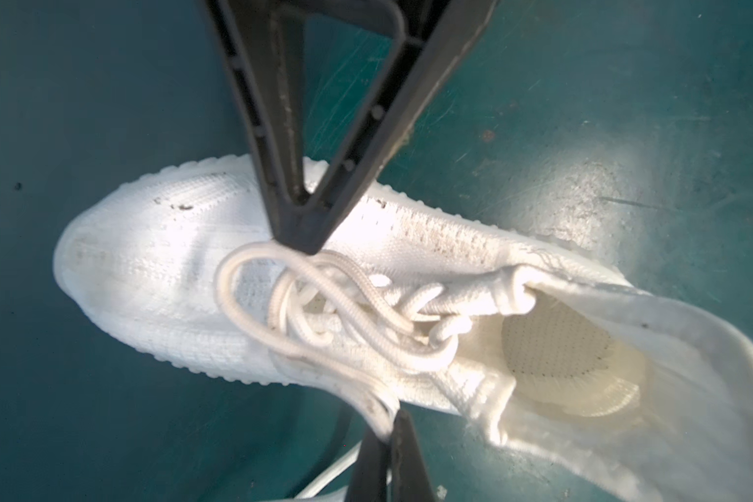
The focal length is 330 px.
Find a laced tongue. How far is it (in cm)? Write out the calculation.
Location: (420, 353)
Opposite edges: (258, 243), (424, 372)
Span in pixels = sqrt((424 - 258)**2 + (372 - 243)**2) = 210 px
Physical span ~ 6.9 cm
Depth = focal length * physical span / span in pixels = 330 * 6.9 / 210 = 10.8 cm
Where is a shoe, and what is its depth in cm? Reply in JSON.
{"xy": [443, 313], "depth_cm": 11.0}
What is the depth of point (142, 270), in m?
0.13
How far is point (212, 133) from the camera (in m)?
0.16
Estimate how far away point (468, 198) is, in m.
0.17
